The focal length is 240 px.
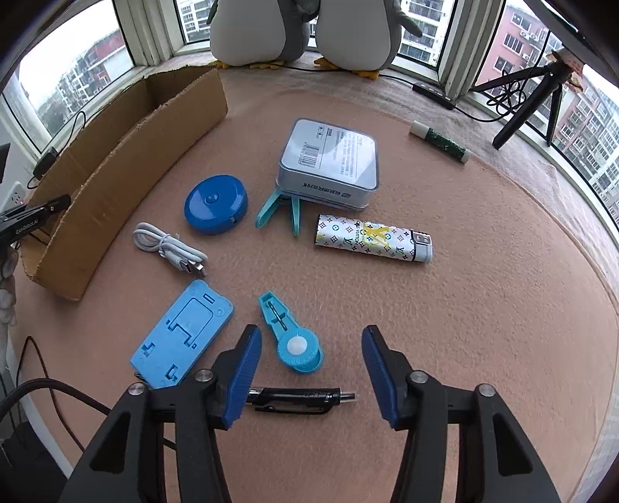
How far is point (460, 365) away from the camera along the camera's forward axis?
13.2 centimetres

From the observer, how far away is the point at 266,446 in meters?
0.116

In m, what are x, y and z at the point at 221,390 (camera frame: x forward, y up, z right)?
(0.069, -0.041, -0.030)

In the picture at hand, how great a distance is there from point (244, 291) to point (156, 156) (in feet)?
0.487

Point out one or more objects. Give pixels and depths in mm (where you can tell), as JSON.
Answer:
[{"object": "blue phone stand", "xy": [182, 333], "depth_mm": 129}, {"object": "green tube", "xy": [440, 141], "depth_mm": 196}, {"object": "black pen", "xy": [298, 399], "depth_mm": 120}, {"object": "tripod", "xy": [533, 101]}]

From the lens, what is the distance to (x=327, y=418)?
123mm

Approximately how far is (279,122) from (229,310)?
0.193 metres

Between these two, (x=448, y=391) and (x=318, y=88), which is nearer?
(x=448, y=391)

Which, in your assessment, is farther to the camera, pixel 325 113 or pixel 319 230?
pixel 325 113

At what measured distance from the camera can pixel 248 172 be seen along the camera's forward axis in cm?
18.7

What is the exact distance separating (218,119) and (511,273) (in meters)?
0.328

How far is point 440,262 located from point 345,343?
9.2 centimetres

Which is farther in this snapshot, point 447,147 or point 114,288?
point 447,147

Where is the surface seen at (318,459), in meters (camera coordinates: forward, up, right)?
(0.113, -0.118, 0.005)

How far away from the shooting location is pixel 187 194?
0.180 metres

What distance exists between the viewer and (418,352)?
0.137m

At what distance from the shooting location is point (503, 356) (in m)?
0.132

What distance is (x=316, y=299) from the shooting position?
150 mm
